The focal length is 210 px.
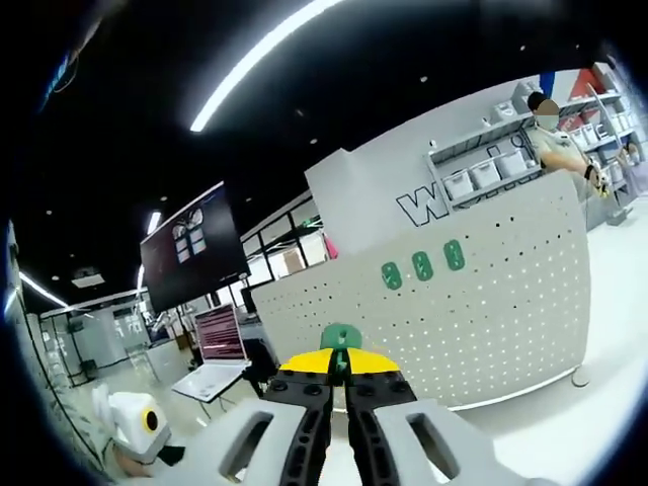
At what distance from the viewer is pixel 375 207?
2734 millimetres

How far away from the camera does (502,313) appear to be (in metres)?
0.244

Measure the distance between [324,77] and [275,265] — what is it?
3.842 metres

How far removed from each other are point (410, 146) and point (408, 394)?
9.764 feet

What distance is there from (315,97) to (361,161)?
3.819 ft

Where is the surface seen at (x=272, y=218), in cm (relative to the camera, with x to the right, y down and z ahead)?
(-138.9, -67.0, 449.6)

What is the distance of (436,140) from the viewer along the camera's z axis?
2311mm

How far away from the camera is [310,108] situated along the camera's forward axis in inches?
84.72

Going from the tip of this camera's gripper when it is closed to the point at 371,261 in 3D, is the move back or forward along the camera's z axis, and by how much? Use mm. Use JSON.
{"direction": "forward", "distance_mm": 216}

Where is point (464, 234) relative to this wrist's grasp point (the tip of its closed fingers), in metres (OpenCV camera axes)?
(0.169, -0.076, 0.138)

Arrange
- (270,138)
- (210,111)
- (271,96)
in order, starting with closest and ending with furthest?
1. (210,111)
2. (271,96)
3. (270,138)

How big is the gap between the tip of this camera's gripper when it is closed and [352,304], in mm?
248

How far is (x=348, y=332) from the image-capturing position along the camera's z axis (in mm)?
121

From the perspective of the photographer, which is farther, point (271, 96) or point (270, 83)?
point (271, 96)

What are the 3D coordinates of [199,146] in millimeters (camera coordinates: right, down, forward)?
(-1624, -1220, 1951)

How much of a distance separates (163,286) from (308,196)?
3.500 metres

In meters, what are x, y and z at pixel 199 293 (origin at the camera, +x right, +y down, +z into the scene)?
(-0.499, 0.161, 0.657)

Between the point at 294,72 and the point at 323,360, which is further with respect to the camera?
the point at 294,72

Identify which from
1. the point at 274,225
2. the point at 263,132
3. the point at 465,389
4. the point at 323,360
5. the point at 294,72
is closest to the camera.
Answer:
the point at 323,360

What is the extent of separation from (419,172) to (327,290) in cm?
260.5

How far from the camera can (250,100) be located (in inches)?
67.18

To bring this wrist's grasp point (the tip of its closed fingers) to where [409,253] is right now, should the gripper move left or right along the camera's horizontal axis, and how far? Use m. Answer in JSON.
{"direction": "right", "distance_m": 0.098}

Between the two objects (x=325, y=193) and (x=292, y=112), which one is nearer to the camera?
(x=292, y=112)

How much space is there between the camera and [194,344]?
321.2cm

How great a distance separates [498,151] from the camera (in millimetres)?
1935

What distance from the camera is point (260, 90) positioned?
1632mm

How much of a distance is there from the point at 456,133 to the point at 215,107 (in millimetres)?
2696
